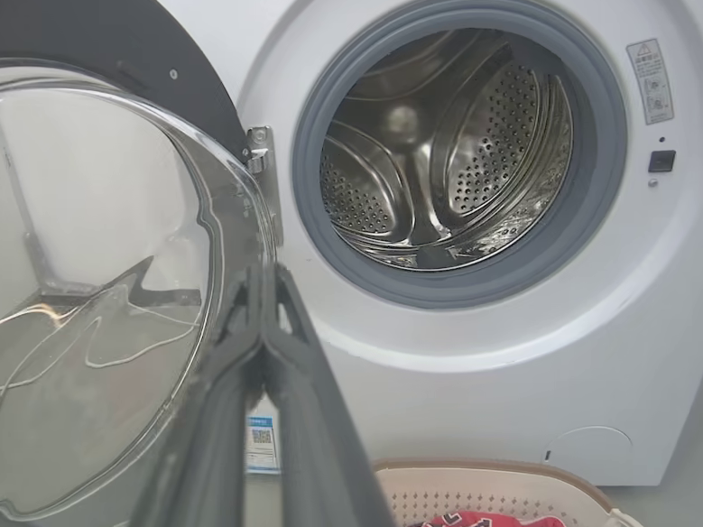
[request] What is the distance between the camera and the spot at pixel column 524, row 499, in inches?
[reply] 22.6
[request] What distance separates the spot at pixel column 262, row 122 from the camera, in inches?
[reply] 18.6
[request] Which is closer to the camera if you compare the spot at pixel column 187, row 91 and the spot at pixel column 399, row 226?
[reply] spot at pixel column 187, row 91
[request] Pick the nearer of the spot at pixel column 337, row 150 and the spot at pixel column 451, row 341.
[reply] spot at pixel column 451, row 341
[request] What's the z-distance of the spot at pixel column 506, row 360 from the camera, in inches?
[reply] 23.2
